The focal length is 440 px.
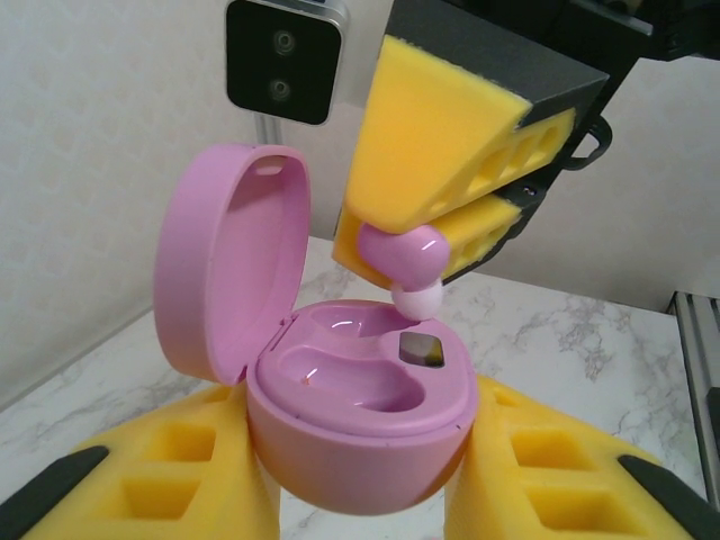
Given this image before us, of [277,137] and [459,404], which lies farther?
[277,137]

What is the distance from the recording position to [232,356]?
0.080 metres

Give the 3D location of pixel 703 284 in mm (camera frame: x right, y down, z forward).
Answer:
(511, 22, 641)

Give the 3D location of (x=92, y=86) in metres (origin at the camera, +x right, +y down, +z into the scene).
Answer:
(-0.330, -0.228, 0.540)

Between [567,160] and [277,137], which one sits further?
[277,137]

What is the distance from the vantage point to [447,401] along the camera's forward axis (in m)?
0.066

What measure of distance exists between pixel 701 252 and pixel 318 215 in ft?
2.136

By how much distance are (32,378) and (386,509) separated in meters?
0.654

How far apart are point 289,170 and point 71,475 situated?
0.067 meters

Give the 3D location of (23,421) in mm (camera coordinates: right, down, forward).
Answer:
(-378, 172, 490)

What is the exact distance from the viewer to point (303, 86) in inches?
6.54

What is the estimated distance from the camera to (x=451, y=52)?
9.2 cm

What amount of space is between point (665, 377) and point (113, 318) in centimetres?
74.3

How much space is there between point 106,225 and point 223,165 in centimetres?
63.1

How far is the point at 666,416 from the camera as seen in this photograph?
0.469 meters

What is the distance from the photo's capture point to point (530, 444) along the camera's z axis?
0.219 ft

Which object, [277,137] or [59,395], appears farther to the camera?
[277,137]

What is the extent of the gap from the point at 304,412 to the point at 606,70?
0.122 m

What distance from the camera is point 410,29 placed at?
0.096 m

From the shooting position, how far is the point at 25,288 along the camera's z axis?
0.525 meters

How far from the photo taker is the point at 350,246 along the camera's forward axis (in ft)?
0.343

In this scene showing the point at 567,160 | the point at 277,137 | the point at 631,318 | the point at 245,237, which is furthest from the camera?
the point at 277,137

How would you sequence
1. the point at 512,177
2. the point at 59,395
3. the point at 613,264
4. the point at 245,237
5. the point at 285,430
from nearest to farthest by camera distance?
the point at 285,430, the point at 245,237, the point at 512,177, the point at 59,395, the point at 613,264
